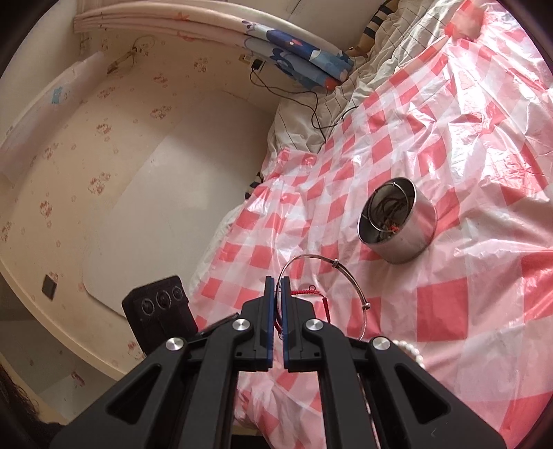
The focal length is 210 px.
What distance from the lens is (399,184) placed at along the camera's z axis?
0.237 m

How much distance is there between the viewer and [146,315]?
17.8 cm

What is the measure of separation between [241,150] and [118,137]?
0.703m

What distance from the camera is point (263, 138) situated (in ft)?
3.623

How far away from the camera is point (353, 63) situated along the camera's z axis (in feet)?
2.059

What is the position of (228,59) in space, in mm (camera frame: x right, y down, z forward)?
(-286, -1008, 915)

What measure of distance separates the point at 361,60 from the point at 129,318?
1012mm

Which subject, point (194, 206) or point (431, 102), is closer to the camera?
point (431, 102)

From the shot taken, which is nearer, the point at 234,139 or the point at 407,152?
the point at 407,152

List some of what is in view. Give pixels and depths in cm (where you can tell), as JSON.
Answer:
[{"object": "red string", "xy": [320, 297]}, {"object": "thin silver bangle", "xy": [348, 274]}, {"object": "wall", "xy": [104, 155], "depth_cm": 76.5}]

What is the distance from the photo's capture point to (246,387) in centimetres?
34.6

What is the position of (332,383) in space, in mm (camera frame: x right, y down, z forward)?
(16, 45, 49)

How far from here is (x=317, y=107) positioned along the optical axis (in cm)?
75.8

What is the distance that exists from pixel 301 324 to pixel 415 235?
17.9 cm

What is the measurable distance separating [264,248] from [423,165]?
392 millimetres

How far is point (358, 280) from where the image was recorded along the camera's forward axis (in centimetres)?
28.2

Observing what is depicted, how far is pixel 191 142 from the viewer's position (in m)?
0.948
